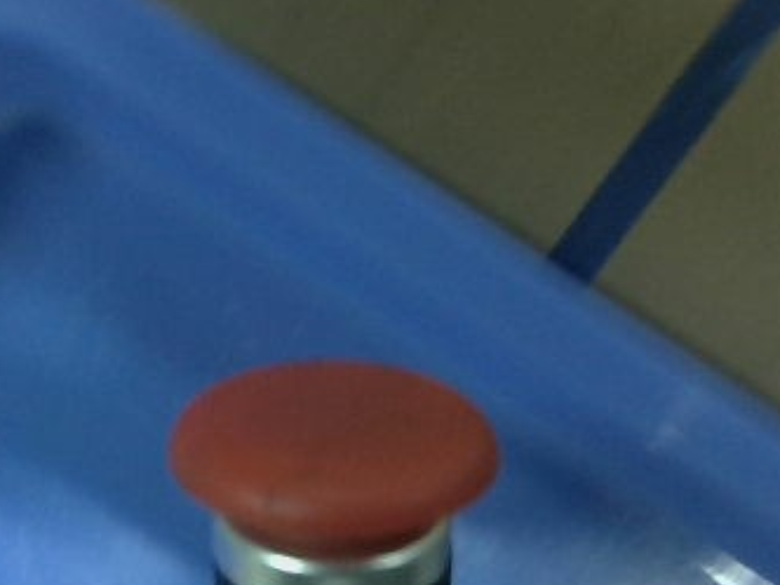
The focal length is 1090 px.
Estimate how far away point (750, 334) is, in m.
0.210
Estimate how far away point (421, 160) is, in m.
0.206
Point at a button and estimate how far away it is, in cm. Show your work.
Pixel: (330, 461)
Edge pixels: (172, 461), (499, 461)
Span in pixels = 499 - 172 = 327 px
Real span: about 3.7 cm
Distance = focal length * real span / span in pixels = 1090 * 3.7 / 327 = 12.3 cm
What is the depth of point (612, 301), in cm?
21.0
